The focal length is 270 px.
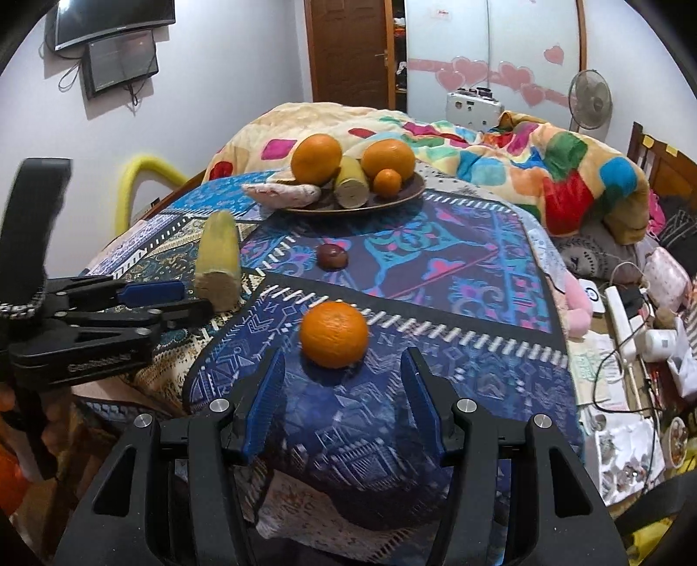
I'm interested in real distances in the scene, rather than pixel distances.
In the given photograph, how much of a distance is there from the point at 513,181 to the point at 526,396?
51.6 centimetres

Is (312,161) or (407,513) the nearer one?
(407,513)

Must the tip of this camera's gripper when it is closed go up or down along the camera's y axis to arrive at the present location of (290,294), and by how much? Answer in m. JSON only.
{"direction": "up", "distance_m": 0.033}

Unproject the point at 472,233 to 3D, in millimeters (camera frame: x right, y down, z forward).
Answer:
(129, -55, 238)

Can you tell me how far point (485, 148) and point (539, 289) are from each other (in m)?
0.558

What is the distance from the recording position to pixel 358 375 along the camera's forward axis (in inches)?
5.49

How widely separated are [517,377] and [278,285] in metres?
0.175

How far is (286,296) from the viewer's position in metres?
0.188

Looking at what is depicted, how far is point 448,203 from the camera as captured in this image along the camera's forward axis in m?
0.288

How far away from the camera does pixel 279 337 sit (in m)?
0.160

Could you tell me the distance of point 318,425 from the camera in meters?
0.120

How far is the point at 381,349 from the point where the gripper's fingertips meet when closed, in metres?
0.032

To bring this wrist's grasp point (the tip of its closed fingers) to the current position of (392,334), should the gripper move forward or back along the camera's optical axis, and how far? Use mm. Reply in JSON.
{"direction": "forward", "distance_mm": 30}

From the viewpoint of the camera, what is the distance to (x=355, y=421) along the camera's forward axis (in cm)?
12.0

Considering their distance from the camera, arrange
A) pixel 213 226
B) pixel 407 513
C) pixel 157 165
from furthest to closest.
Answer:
pixel 157 165
pixel 213 226
pixel 407 513

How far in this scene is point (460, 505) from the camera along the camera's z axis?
3.9 centimetres

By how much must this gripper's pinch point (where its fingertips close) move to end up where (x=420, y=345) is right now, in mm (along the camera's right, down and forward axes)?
(46, -3, 23)

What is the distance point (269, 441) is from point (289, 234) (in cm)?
18.8

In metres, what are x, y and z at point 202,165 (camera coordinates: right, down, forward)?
(-0.848, -0.757, 1.375)

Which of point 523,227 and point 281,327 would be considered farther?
point 523,227

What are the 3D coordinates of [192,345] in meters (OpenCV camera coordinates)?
(-0.096, 0.037, 0.154)

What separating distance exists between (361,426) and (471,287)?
0.129 metres

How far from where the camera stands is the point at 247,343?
0.156 m

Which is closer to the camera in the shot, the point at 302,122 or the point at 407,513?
the point at 407,513

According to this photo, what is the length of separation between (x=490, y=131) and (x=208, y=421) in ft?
4.143

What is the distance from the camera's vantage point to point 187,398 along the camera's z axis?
13.5cm

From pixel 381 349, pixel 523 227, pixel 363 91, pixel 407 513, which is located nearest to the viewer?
pixel 407 513
